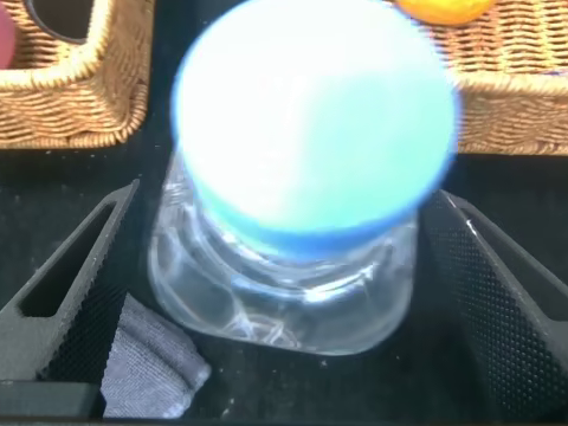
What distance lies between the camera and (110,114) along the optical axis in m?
0.197

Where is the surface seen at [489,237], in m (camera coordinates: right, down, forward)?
(0.054, 0.006, 0.105)

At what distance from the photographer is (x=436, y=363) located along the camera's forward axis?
19.8 centimetres

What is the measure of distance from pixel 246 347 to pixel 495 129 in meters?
0.170

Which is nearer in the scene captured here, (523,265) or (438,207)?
(523,265)

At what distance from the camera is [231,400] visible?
0.614ft

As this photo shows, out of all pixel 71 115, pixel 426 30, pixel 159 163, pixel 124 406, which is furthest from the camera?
pixel 426 30

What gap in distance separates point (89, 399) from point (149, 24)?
0.773ft

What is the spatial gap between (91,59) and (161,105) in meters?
0.069

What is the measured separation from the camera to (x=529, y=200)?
8.81 inches

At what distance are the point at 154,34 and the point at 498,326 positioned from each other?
0.245m

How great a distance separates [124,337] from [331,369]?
0.333ft

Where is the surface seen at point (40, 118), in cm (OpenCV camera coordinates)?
(-12.5, -4.9, 18.9)

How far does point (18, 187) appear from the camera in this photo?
0.210 m

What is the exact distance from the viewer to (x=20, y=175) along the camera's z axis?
212 millimetres

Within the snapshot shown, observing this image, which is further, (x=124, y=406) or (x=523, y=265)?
(x=124, y=406)

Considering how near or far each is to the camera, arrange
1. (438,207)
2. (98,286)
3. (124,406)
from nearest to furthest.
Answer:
(98,286), (438,207), (124,406)

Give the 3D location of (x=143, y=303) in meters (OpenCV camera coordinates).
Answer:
(-0.074, 0.048, 0.197)

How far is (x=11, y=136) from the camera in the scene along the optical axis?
0.667 feet

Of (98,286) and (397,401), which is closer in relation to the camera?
(98,286)

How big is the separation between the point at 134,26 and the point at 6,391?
0.207m

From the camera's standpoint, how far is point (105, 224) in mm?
102

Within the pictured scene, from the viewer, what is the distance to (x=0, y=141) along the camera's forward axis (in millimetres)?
205
